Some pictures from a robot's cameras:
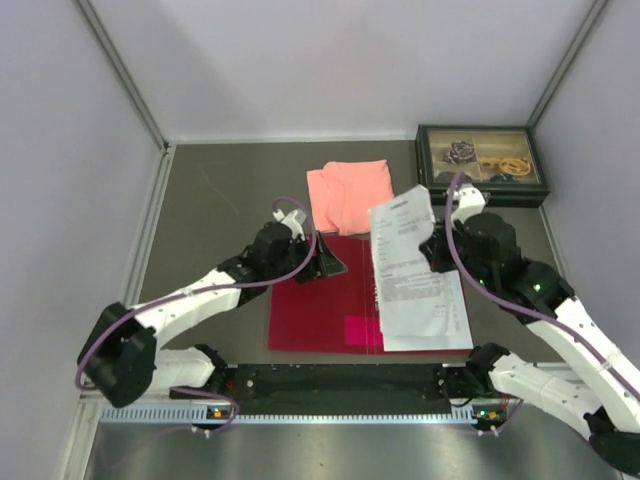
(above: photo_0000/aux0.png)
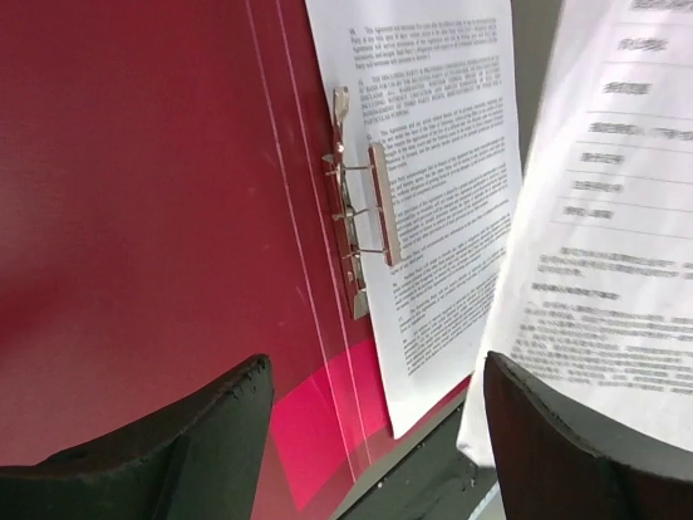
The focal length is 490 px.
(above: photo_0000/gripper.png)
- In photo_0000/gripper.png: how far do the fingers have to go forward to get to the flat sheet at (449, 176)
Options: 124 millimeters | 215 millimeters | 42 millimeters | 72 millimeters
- 215 millimeters
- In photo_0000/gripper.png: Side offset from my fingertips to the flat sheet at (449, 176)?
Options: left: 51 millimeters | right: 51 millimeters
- right: 51 millimeters
